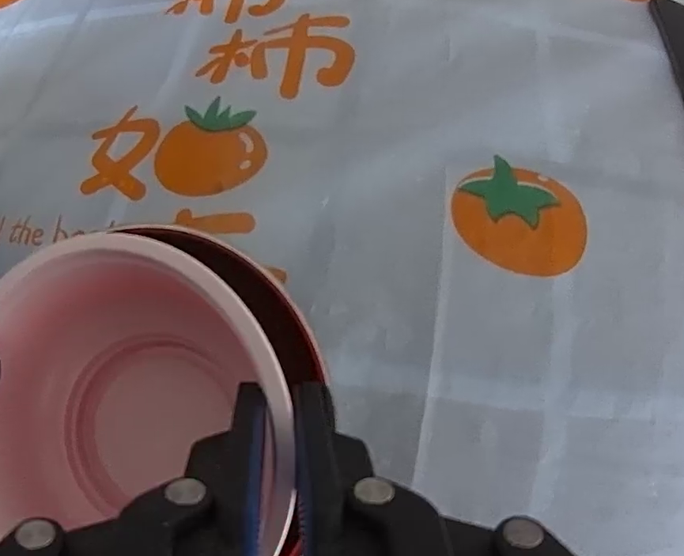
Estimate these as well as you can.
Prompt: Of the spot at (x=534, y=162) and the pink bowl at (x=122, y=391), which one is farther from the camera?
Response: the spot at (x=534, y=162)

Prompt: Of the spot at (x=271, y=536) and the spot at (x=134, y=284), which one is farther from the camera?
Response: the spot at (x=134, y=284)

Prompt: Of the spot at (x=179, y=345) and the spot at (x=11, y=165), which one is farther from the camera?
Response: the spot at (x=11, y=165)

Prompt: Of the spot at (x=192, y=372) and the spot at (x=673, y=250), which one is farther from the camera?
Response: the spot at (x=673, y=250)

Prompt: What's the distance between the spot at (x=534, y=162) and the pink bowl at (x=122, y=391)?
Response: about 20.3 centimetres

